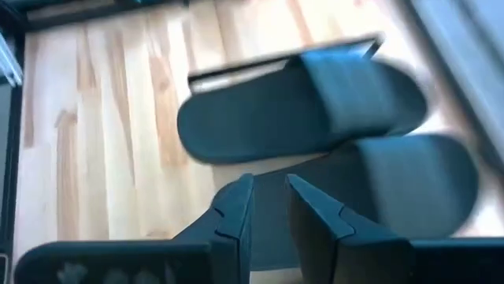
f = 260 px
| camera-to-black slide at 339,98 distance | 20.8 centimeters. |
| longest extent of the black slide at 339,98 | 22.9 centimeters. |
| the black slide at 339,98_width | 9.4 centimeters. |
